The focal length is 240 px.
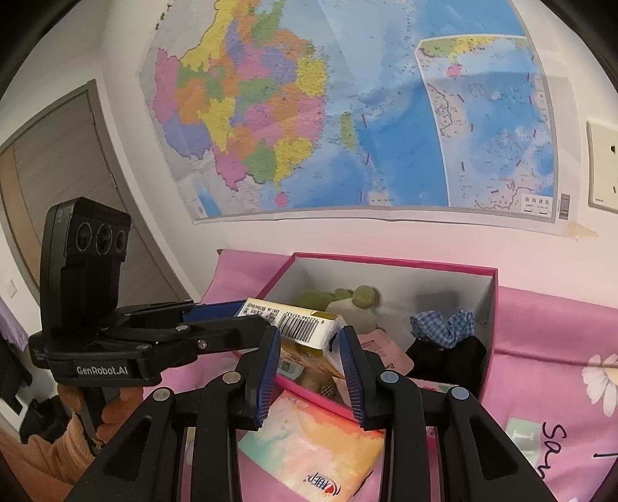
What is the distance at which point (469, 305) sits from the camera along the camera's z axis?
23.2cm

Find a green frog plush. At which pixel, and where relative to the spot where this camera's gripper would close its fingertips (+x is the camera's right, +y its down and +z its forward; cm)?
[347, 299], offset (4.6, -0.1, 17.2)

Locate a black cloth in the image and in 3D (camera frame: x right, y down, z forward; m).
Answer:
(448, 355), at (0.134, 0.082, 0.194)

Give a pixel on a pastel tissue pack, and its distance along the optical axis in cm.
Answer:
(309, 452), 16.2 cm

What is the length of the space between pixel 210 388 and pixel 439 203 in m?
0.268

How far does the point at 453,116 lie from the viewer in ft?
0.529

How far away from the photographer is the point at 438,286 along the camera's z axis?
245 mm

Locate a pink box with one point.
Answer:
[491, 320]

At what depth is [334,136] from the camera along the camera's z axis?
25.8 centimetres

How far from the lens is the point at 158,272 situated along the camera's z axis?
1.277 metres

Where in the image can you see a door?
(58, 170)

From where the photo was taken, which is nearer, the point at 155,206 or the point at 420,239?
the point at 420,239

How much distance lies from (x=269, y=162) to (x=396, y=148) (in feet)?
0.696

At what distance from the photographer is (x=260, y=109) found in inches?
11.41

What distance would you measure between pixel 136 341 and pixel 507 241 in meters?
0.334

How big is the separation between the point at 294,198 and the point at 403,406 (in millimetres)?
357

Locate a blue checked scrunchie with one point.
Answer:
(443, 324)

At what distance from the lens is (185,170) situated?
562 mm

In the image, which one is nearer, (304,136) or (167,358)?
(167,358)

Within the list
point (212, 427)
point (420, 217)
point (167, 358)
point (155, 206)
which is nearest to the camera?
point (212, 427)

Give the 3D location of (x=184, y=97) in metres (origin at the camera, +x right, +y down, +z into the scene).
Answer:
(-0.285, -0.391, 0.371)

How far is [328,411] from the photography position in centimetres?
19.6

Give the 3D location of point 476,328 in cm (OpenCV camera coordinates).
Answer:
(20.5, 7.1, 23.6)
